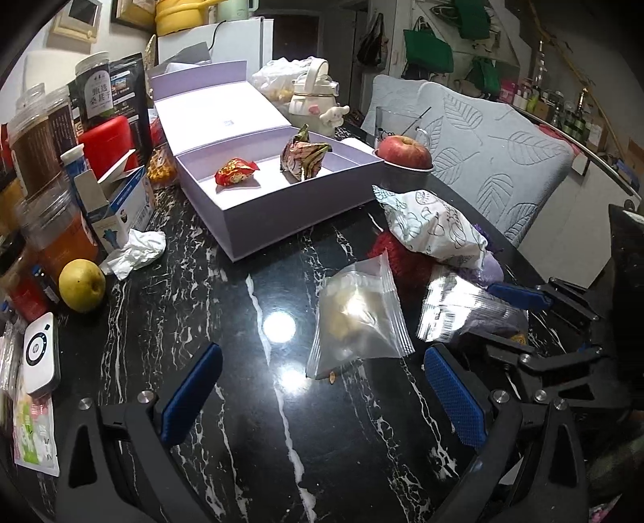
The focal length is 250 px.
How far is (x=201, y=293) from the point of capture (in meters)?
0.203

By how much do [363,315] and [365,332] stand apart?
0.011 metres

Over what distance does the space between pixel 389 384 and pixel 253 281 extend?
143mm

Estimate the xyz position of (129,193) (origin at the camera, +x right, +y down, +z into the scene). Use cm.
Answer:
(-22.8, -9.4, 22.0)

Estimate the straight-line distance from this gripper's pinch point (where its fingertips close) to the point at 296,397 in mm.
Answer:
54

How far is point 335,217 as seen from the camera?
29.1 centimetres

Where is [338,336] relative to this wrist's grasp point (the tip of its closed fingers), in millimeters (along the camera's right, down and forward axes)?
(12, 7, 28)

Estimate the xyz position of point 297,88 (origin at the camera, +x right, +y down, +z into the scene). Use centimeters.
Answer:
(-4.5, -35.8, 38.2)

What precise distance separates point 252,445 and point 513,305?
221mm

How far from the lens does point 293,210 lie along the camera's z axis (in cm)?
24.4

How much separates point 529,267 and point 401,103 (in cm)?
81.9

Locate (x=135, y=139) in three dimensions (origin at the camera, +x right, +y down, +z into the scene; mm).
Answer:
(-339, -243, 309)

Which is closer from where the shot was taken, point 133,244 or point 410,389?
point 410,389

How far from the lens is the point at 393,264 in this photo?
0.599 feet

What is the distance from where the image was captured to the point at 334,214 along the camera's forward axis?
291mm

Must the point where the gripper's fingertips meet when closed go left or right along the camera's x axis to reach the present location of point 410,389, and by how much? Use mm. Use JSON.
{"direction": "right", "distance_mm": 64}

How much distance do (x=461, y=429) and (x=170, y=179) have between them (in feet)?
1.494

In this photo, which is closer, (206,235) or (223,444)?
(223,444)

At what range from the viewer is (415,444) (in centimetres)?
12.5

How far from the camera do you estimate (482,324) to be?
0.475 feet

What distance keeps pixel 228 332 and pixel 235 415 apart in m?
0.066

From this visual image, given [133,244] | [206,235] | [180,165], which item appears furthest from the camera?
[180,165]

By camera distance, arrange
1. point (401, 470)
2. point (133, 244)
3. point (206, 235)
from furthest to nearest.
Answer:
point (206, 235) → point (133, 244) → point (401, 470)

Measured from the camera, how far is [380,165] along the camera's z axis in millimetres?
294

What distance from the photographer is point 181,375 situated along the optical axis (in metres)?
0.078

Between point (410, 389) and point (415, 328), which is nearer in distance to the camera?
point (410, 389)

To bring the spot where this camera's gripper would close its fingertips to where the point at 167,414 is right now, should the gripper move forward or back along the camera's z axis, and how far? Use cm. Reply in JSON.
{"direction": "back", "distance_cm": 7.2}
